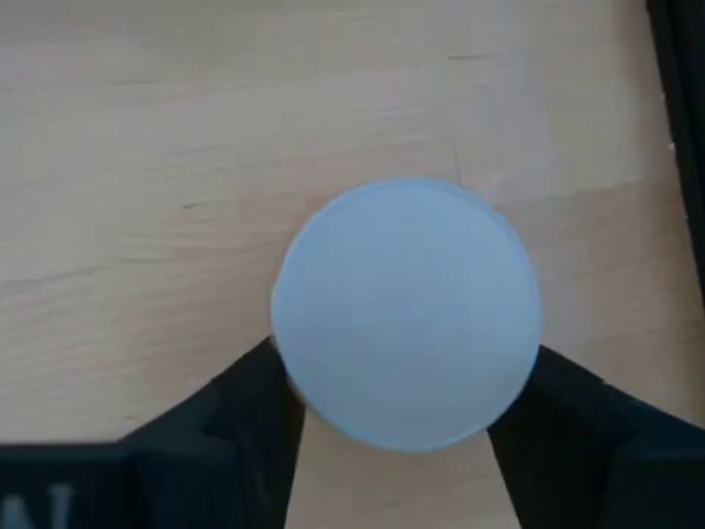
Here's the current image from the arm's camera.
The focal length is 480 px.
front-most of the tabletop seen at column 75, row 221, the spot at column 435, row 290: The spot at column 435, row 290
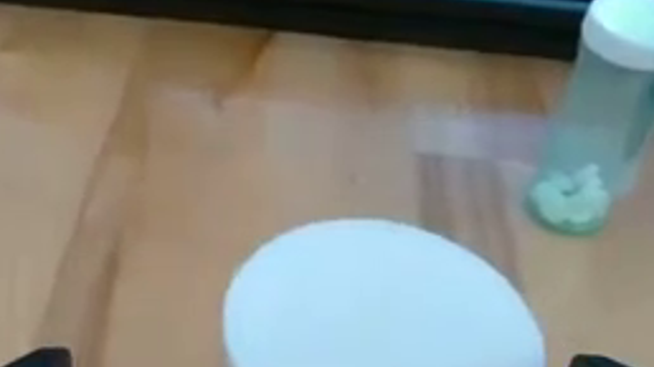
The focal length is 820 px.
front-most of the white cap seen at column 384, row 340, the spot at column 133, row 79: The white cap seen at column 384, row 340
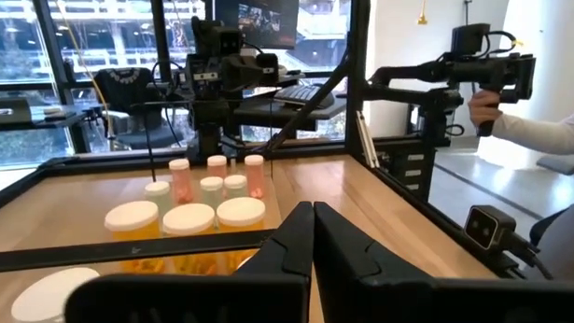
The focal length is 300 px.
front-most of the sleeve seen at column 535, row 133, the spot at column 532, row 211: The sleeve seen at column 535, row 133
